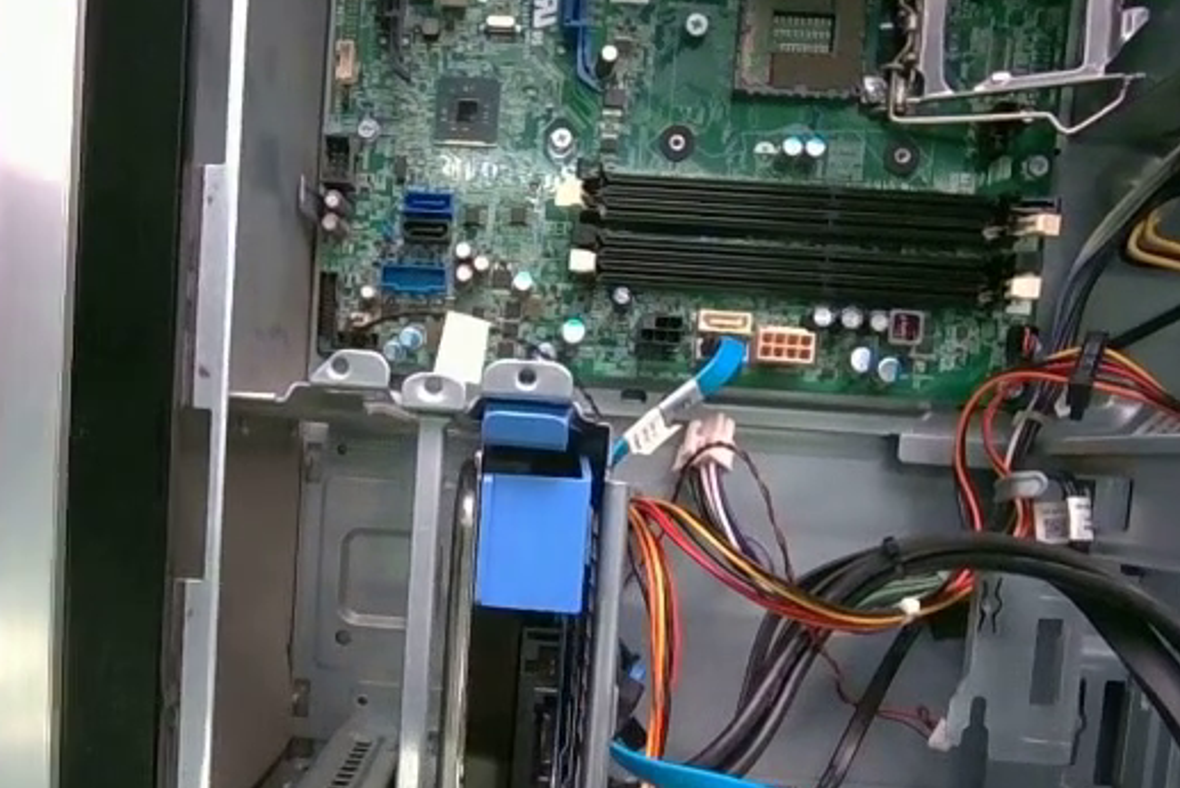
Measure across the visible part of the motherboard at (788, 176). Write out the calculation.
Physical size ~ 24.5 cm
Opposite edges: (323, 151), (1048, 190)
Size in the image = sqrt((1048 - 323)**2 + (190 - 151)**2) = 726 px
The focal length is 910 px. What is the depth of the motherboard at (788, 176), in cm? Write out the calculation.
Distance from the camera = focal length * physical size / size in the image = 910 * 24.5 / 726 = 30.7 cm
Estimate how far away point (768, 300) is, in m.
0.31
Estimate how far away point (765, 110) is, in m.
0.30
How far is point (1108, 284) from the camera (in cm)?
31.0
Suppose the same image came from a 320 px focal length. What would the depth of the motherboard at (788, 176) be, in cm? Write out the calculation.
Distance from the camera = focal length * physical size / size in the image = 320 * 24.5 / 726 = 10.8 cm
